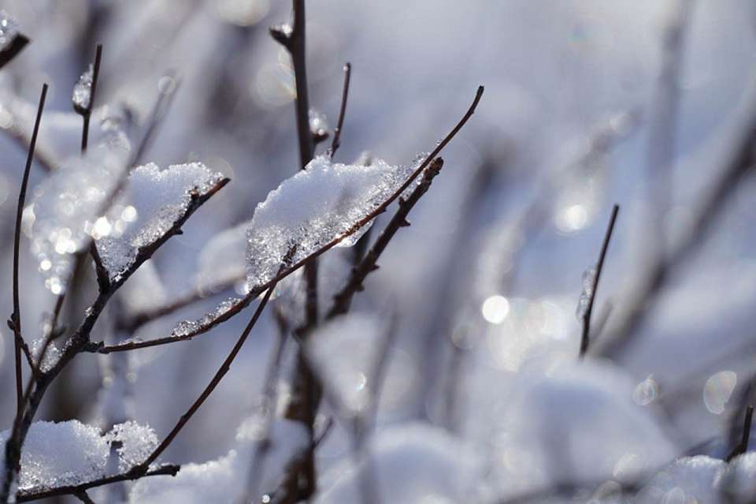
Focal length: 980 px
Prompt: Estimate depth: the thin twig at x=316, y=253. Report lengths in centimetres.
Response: approximately 25.1 centimeters

